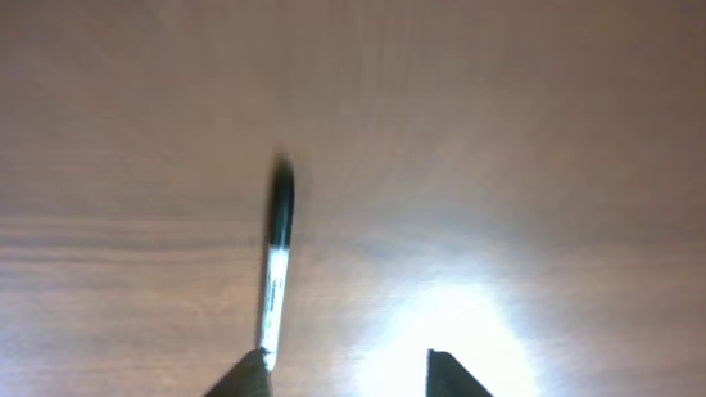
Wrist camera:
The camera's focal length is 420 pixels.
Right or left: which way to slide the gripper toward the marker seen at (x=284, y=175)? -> Confirmed: left.
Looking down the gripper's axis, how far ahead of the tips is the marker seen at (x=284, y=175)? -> 0.166 m more.
